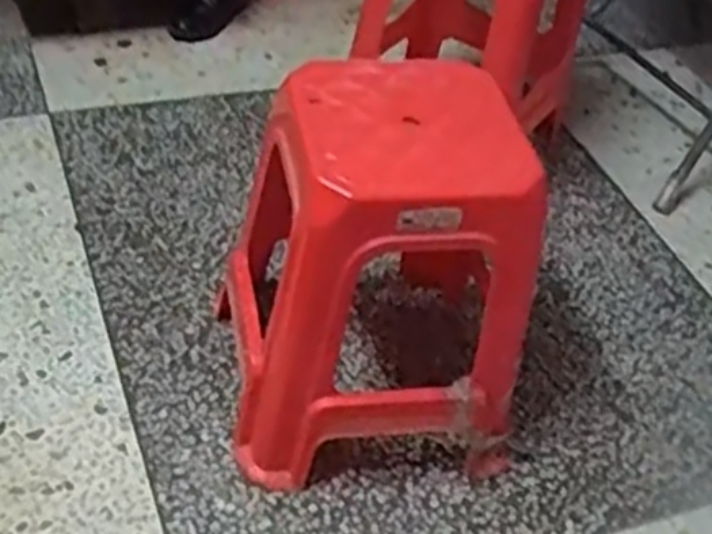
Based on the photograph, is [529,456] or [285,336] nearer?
[285,336]

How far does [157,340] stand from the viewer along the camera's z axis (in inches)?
58.65

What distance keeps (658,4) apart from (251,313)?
131.5 centimetres

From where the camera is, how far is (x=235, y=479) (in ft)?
4.41

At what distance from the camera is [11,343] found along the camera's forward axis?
57.98 inches

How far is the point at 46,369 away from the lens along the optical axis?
144.0 cm

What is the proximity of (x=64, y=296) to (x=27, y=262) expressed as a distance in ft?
0.33

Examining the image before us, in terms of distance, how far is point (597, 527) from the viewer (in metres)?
1.35

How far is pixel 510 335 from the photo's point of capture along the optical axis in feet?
4.00

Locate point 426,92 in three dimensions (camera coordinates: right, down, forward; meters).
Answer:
(0.087, -0.214, 1.195)

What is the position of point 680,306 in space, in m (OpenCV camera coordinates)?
(0.545, 0.067, 1.649)

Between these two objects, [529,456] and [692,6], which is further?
[692,6]

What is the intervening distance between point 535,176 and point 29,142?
1.06m

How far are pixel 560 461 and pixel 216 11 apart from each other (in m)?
1.19

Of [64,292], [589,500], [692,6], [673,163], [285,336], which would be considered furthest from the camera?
[692,6]

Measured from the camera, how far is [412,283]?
61.54 inches

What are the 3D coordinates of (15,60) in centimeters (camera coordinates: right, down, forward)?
(-71.2, -43.3, 200.6)

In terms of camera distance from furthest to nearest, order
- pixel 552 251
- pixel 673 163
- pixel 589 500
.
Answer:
pixel 673 163, pixel 552 251, pixel 589 500

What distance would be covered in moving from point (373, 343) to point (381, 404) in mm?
284

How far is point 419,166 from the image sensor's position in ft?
3.52

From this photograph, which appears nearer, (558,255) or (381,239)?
(381,239)

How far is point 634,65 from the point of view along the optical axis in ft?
6.81

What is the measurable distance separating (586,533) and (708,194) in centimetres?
78.3
